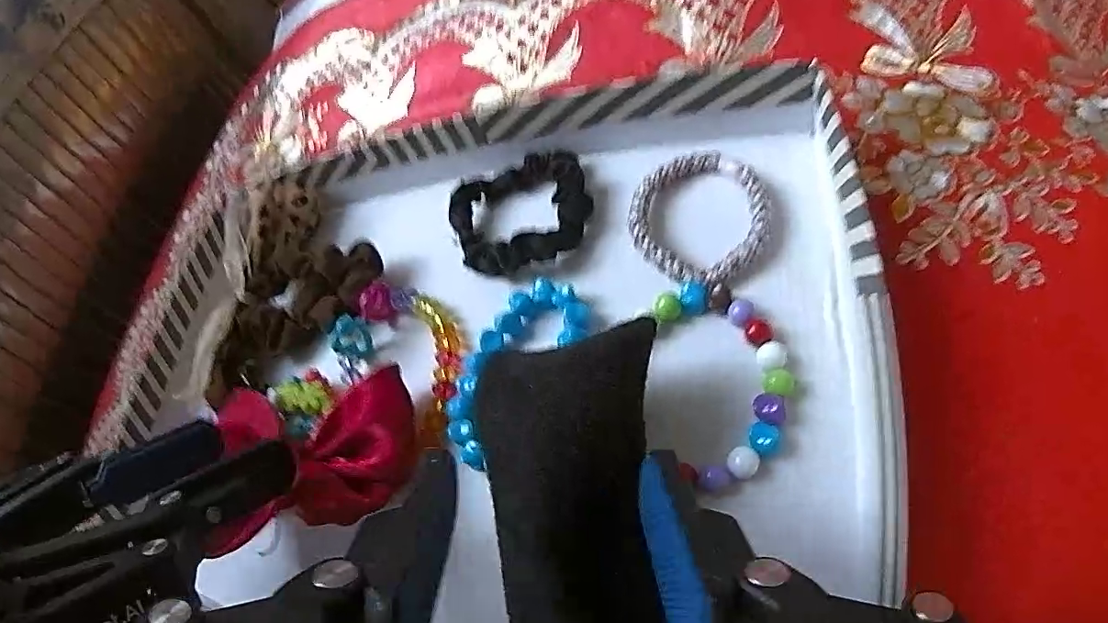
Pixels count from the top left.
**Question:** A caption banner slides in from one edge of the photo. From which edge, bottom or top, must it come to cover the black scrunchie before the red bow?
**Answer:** top

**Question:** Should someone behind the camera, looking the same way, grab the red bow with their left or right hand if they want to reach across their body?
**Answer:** right

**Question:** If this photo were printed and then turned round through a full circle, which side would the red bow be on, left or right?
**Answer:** left

